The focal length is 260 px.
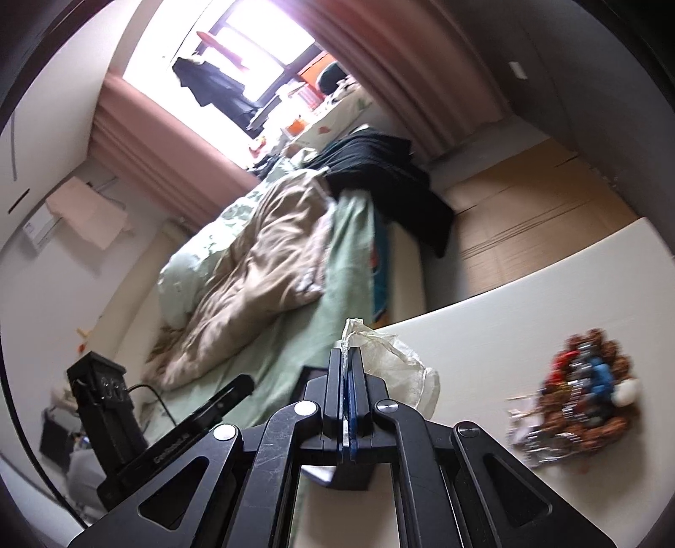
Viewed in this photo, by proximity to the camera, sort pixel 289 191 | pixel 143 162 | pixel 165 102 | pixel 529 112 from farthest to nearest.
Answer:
pixel 143 162
pixel 165 102
pixel 529 112
pixel 289 191

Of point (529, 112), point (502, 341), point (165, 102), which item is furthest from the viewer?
point (165, 102)

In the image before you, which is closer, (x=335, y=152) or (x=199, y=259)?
(x=335, y=152)

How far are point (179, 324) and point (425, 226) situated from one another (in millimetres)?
1362

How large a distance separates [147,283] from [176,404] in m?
1.478

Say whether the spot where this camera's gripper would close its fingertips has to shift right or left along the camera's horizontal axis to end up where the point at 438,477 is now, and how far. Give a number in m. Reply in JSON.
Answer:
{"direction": "right", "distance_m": 0.021}

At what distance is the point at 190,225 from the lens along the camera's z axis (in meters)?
2.041

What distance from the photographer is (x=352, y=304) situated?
459mm

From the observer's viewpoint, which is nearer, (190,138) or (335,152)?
(335,152)

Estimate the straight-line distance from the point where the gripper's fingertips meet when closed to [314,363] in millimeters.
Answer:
262

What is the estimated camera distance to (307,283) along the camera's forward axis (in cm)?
48.9

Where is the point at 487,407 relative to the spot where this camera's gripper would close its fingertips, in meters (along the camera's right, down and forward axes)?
(0.121, 0.062, 0.048)

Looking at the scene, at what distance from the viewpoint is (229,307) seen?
0.606 meters

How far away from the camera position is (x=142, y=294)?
1.700m

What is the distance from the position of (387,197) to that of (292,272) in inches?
17.60

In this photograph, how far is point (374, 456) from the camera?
0.065 metres

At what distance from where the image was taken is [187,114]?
1.418 m

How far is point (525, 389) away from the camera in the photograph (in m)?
0.161

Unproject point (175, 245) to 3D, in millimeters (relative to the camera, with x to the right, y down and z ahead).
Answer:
(-1606, -436, 2120)

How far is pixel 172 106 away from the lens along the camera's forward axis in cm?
131.4

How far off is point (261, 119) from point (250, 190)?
53.7cm

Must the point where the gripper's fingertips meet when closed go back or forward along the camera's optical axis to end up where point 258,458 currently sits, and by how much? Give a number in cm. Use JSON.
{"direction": "back", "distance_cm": 7.5}

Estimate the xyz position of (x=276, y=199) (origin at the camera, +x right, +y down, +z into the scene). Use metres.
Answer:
(-0.204, -0.284, 0.760)

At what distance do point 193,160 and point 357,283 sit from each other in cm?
179.2

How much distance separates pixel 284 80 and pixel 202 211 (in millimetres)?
1473

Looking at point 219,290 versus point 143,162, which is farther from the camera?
point 143,162

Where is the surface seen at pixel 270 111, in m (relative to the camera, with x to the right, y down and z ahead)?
(-0.488, -1.227, 1.428)
